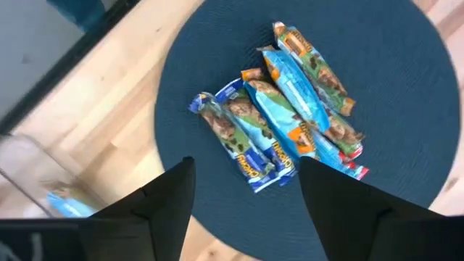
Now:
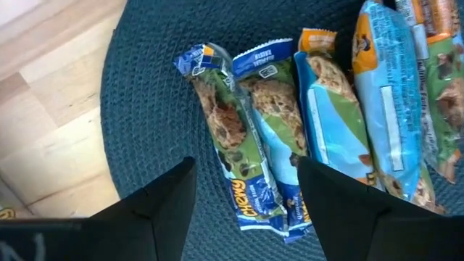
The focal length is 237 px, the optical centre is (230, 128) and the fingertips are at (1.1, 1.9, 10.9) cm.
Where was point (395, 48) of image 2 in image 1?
[283, 65]
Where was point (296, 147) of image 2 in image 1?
[262, 126]
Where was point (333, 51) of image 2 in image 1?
[260, 76]
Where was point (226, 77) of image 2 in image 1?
[215, 105]
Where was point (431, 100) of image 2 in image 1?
[315, 80]
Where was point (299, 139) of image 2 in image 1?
[261, 121]
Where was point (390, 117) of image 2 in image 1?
[295, 93]
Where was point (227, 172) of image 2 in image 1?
[232, 154]
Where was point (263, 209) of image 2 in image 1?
[261, 168]
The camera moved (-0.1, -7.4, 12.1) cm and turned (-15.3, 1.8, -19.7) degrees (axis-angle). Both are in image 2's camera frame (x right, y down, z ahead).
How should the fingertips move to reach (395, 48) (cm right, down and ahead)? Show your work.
In image 1: (283, 65)
Lens distortion: small
With the camera's turn undone = (283, 65) rotated by (15.3, -1.8, 19.7) degrees = (312, 16)
Shift in x = 312 - 395 = -83 px
Pixels from centre = 312 - 230 = 82 px
Depth = (focal length × move right - pixels from centre × move ahead) / shift = (237 × (-0.1) - 82 × 12.1) / (-83) = (-23.7 - 992.2) / (-83) = -1015.9 / (-83) = 12.2 cm
Right of the camera = (x - centre x) × depth / focal length = (395 - 230) × 12.2 / 237 = 8.5 cm
Down from the camera = (y - centre y) × depth / focal length = (48 - 128) × 12.2 / 237 = -4.1 cm
Offset = (right, down, depth) - fingertips = (8.5, -4.1, 12.2) - (1.1, 1.9, 10.9) = (7.4, -6.0, 1.3) cm
Between the fingers? no
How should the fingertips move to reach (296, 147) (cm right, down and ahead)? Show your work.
In image 1: (262, 126)
Lens distortion: small
With the camera's turn undone = (262, 126) rotated by (15.3, -1.8, 19.7) degrees = (265, 73)
Shift in y = 73 - 147 = -74 px
Pixels from centre = 73 - 128 = -55 px
Depth = (focal length × move down - pixels from centre × move ahead) / shift = (237 × (-7.4) - (-55) × 12.1) / (-74) = (-1753.8 - (-665.5)) / (-74) = -1088.3 / (-74) = 14.7 cm
Right of the camera = (x - centre x) × depth / focal length = (296 - 230) × 14.7 / 237 = 4.1 cm
Down from the camera = (y - centre y) × depth / focal length = (147 - 128) × 14.7 / 237 = 1.2 cm
Offset = (right, down, depth) - fingertips = (4.1, 1.2, 14.7) - (1.1, 1.9, 10.9) = (3.0, -0.7, 3.8) cm
Between the fingers? no
